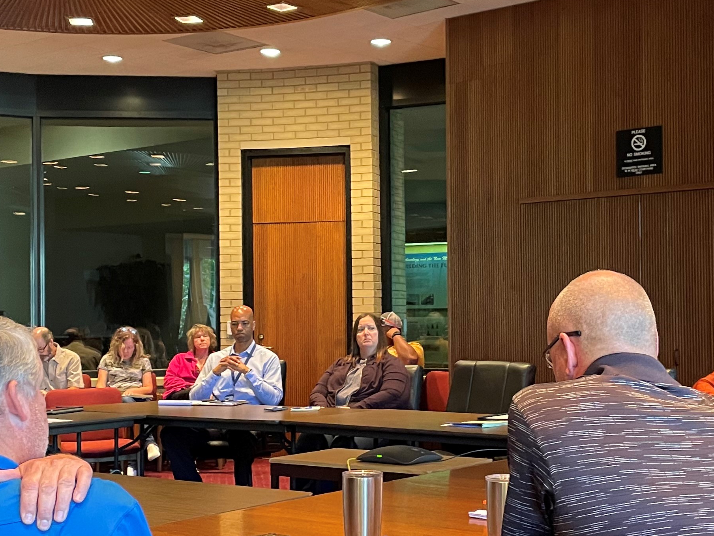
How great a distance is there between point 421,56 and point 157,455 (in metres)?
4.40

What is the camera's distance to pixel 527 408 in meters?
1.84

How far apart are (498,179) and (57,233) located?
471 centimetres

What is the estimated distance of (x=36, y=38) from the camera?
32.1 feet

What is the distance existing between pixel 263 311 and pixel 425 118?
8.13 ft

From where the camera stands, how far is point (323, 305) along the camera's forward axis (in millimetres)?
11192

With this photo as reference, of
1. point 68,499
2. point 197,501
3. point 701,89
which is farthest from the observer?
point 701,89

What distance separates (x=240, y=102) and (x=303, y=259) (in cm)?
170

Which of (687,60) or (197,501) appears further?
(687,60)

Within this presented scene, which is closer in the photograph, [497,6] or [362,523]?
[362,523]

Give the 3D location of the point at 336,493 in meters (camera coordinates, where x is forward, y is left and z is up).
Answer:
(3.17, 0.06, -0.63)

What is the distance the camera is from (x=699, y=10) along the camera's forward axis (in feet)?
27.1

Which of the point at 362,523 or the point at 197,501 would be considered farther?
the point at 197,501

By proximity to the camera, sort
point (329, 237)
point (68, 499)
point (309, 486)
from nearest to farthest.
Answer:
point (68, 499)
point (309, 486)
point (329, 237)

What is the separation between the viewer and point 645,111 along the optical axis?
27.9ft

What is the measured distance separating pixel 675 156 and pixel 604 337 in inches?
263

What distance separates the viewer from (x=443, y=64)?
10.9 metres

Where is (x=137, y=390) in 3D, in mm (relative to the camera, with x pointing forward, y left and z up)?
(9674, 1862, -1038)

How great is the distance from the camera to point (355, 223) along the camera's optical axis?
11.1 m

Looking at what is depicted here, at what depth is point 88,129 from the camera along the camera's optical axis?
458 inches

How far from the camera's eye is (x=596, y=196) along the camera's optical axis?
344 inches

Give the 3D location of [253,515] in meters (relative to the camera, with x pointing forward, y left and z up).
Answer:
(2.91, 0.27, -0.64)

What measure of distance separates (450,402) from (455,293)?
2711 millimetres
